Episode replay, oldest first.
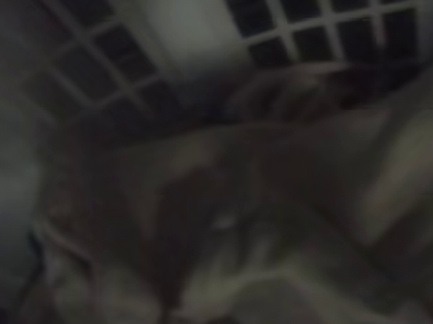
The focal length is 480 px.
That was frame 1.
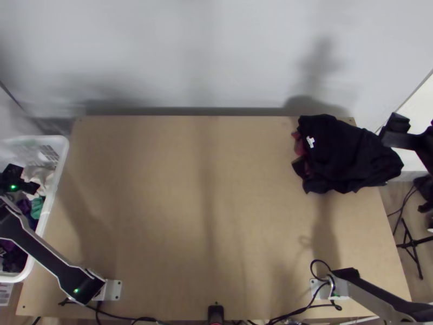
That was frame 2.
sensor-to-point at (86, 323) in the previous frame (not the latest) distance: 7.4 in
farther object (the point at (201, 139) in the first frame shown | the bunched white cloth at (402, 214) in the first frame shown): the point at (201, 139) in the first frame shown
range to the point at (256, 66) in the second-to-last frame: 8.5 in
